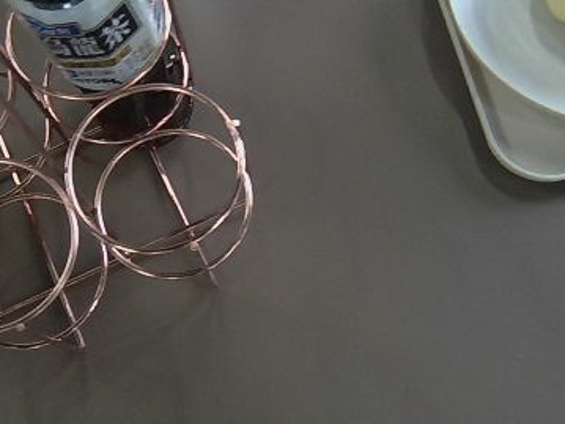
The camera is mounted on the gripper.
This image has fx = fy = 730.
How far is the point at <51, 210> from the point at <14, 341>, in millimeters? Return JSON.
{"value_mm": 85}
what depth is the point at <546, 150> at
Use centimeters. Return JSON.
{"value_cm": 46.3}
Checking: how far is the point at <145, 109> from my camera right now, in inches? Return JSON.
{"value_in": 16.2}
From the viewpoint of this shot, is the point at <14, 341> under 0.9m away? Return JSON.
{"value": true}
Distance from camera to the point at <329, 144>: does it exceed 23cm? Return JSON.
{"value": true}
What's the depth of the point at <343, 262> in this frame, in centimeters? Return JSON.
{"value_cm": 44.7}
